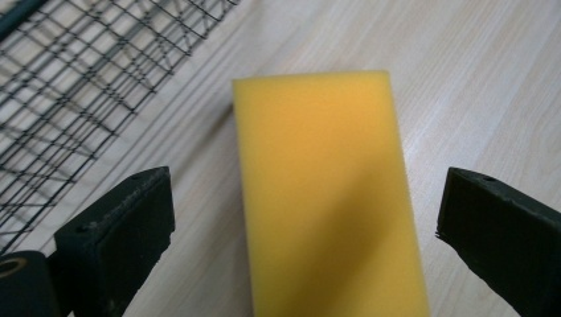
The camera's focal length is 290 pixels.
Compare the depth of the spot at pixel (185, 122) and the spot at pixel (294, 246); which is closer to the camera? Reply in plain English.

The nearer one is the spot at pixel (294, 246).

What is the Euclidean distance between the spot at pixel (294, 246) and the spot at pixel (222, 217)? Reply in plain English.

It's about 4.3 cm.

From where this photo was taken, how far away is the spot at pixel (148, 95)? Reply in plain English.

About 14.1 cm from the camera.

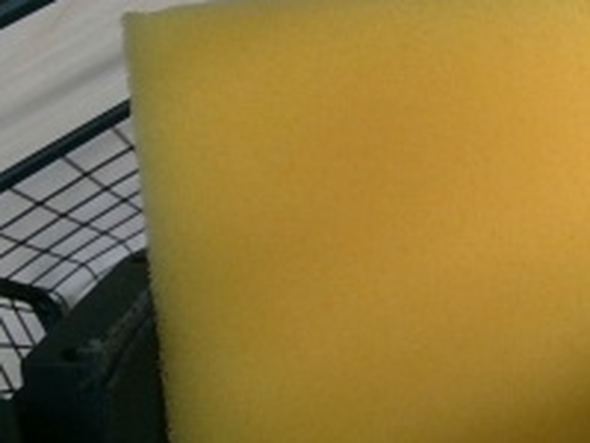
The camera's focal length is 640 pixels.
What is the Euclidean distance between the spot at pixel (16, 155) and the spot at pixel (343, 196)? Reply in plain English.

It's about 19.2 cm.

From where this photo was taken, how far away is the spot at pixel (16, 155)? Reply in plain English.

About 23.1 cm from the camera.

